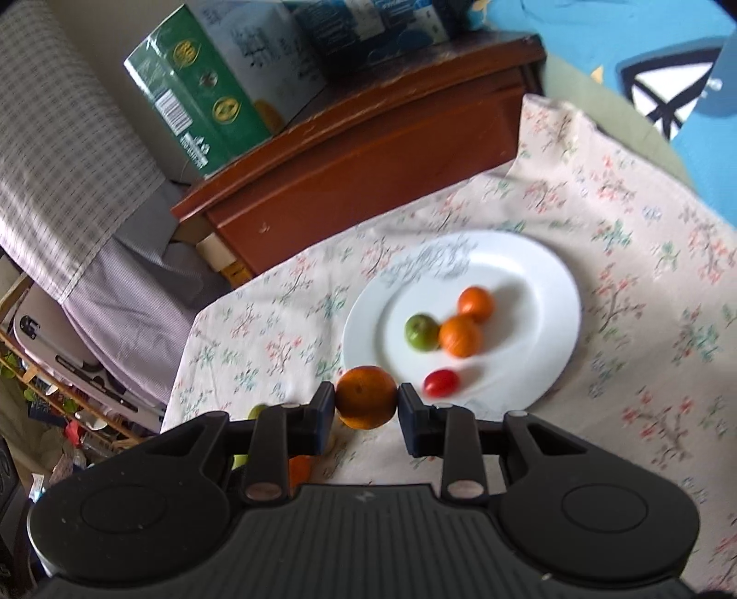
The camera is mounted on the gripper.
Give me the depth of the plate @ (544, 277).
254 millimetres
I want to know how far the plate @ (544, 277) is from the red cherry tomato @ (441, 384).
124 millimetres
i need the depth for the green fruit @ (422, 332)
254 millimetres
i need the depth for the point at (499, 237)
302 millimetres
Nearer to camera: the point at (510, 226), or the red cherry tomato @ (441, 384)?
the red cherry tomato @ (441, 384)
